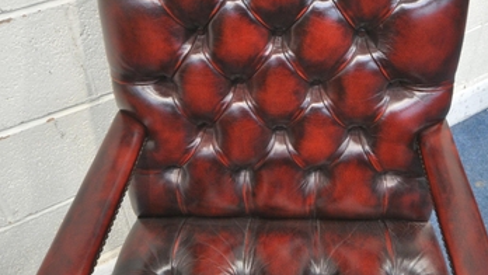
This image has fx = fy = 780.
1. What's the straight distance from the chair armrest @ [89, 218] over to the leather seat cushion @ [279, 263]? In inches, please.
Approximately 12.2 inches.
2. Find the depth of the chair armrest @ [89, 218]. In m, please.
Roughly 1.065 meters from the viewpoint.
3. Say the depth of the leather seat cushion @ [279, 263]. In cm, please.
121.9 centimeters, roughly.
